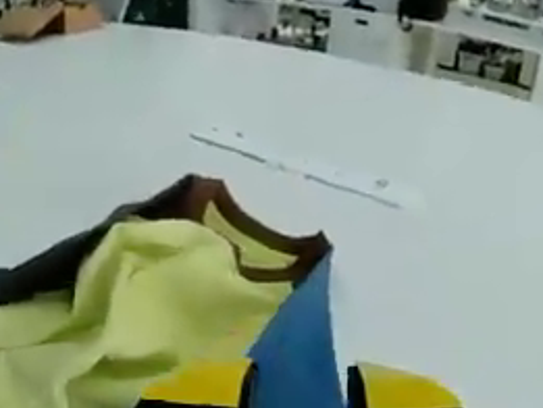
Of the spot at pixel (127, 255) and the spot at pixel (352, 157), the one farther from the camera is the spot at pixel (352, 157).
Of the spot at pixel (321, 169) and the spot at pixel (190, 26), the one nearer the lens is the spot at pixel (321, 169).
The depth of the spot at pixel (117, 15) is 58 inches.
Relative to the camera, the spot at pixel (188, 223) sits at a depth of 13 inches.
